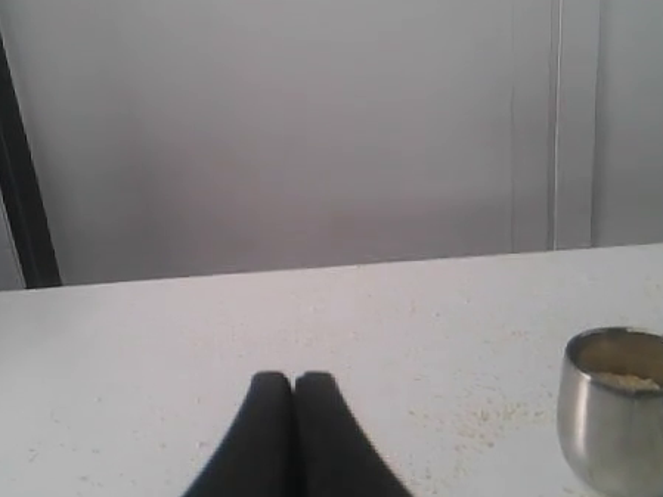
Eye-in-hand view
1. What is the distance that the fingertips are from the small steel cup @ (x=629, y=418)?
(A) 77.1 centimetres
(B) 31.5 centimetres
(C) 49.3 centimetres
B
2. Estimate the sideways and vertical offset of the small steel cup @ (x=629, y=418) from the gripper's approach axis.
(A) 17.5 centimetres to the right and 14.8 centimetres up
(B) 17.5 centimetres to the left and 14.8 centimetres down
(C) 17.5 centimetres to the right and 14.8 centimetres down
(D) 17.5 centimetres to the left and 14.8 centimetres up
C
